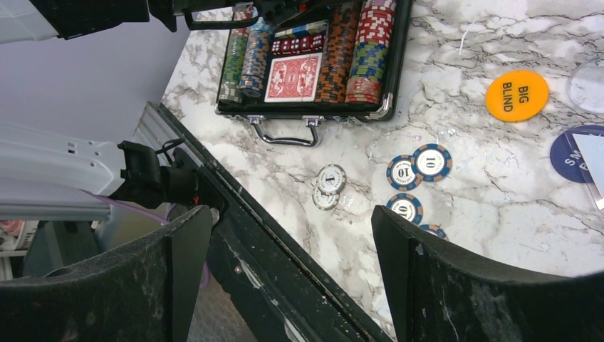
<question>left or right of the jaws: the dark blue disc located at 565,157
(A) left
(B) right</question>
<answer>(B) right</answer>
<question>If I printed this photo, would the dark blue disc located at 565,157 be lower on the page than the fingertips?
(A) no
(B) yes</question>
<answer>(A) no</answer>
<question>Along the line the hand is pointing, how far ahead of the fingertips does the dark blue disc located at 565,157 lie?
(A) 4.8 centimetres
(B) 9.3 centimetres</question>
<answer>(B) 9.3 centimetres</answer>
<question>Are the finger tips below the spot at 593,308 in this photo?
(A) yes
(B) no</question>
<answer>(B) no</answer>
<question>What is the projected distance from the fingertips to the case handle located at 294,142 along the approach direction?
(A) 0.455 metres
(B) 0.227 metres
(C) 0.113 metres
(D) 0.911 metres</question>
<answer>(B) 0.227 metres</answer>
